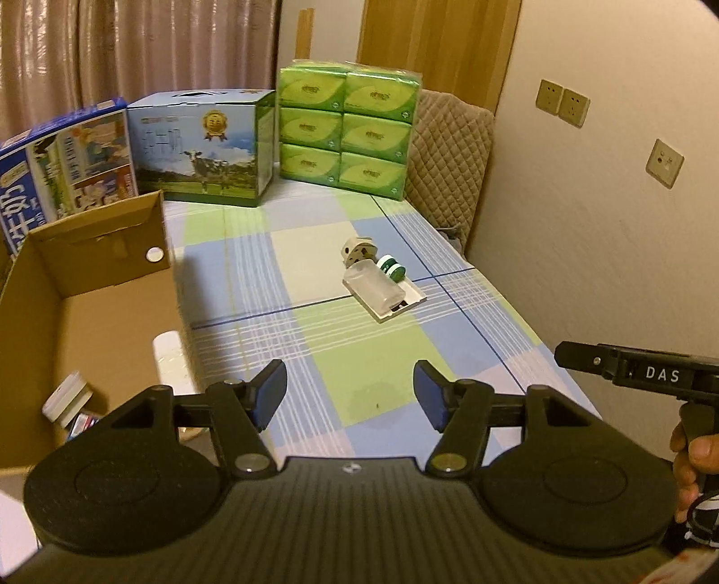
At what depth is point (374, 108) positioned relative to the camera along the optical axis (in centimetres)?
55.3

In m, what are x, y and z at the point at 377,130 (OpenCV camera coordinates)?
(0.048, -0.287, 0.581)

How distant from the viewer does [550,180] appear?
2.653 feet

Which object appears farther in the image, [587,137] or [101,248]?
[587,137]

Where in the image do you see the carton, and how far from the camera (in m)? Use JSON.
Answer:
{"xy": [104, 287], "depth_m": 0.400}

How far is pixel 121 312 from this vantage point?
0.378 metres

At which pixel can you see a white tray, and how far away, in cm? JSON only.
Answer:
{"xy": [407, 302], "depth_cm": 46.3}

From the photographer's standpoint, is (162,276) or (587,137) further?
(587,137)

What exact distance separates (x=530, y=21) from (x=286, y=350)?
1079 mm

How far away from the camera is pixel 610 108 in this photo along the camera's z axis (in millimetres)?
560

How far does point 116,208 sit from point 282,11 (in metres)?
1.229

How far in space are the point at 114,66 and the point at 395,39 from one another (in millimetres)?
1141

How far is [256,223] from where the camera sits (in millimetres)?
560

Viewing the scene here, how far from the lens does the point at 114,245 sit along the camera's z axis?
14.72 inches

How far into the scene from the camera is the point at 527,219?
921 mm

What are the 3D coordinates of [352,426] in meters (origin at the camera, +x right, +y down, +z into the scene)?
(0.001, 0.143, 0.320)

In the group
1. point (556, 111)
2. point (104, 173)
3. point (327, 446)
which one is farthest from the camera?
point (556, 111)

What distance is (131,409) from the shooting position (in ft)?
0.240

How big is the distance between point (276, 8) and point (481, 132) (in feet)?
3.337
